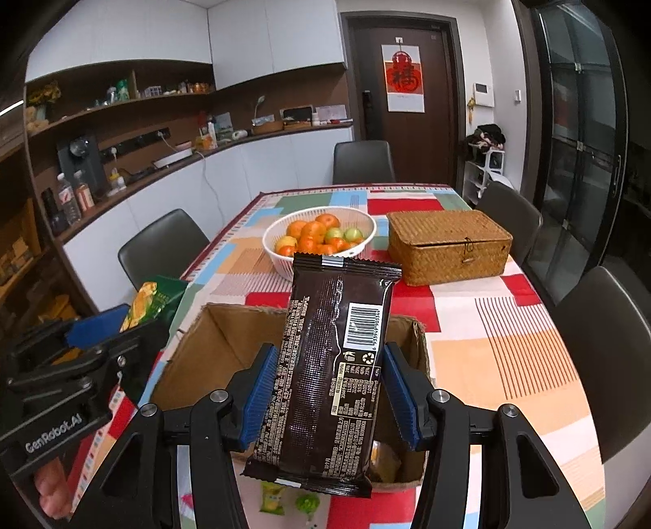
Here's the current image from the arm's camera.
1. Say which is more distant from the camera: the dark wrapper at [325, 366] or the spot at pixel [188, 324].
spot at pixel [188, 324]
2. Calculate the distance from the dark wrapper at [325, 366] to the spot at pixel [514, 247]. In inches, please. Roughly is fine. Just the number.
27
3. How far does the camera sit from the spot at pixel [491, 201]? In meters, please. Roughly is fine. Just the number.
0.70
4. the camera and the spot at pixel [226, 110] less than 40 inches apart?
Nope.
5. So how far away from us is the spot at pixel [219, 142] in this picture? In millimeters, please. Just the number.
1631
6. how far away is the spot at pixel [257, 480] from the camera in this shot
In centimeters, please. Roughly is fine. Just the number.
22
